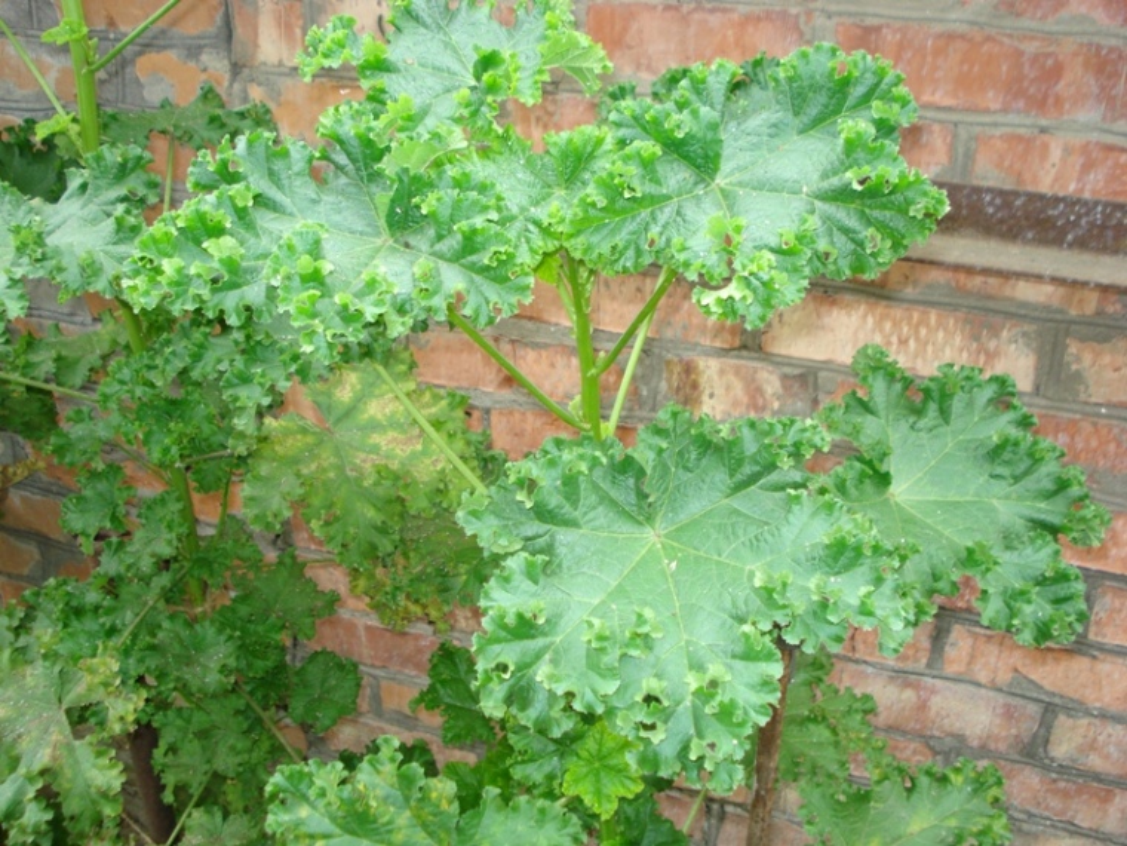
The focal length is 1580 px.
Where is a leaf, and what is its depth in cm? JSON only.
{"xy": [666, 585], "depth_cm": 110.2}
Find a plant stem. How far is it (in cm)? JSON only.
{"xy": [585, 345], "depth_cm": 116.4}
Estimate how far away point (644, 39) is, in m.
1.352
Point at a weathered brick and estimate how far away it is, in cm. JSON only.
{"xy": [902, 334], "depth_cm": 139.6}
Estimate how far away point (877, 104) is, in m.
1.090
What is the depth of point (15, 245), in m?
1.213
